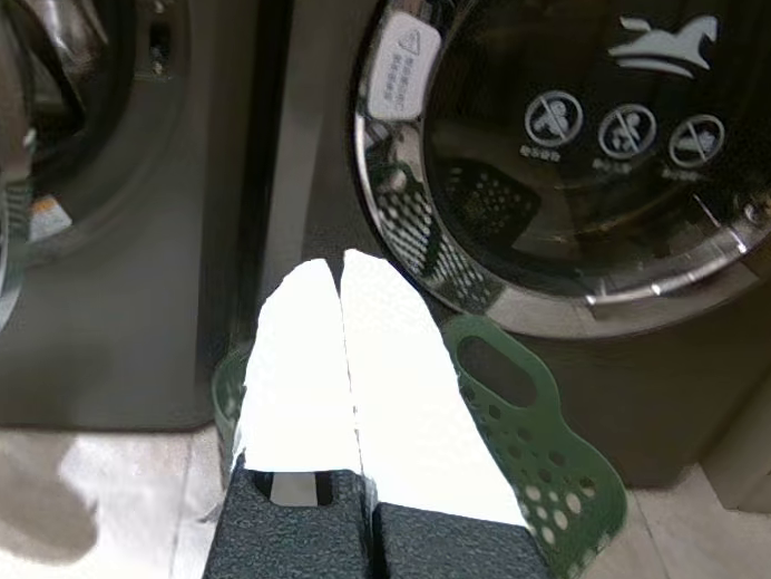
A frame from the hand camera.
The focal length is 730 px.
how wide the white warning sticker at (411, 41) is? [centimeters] 5.3 cm.
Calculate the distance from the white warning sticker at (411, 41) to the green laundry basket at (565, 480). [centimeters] 47.9 cm.
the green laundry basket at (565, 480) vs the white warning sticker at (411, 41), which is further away The green laundry basket.
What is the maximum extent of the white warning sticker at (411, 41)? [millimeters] 96 mm.
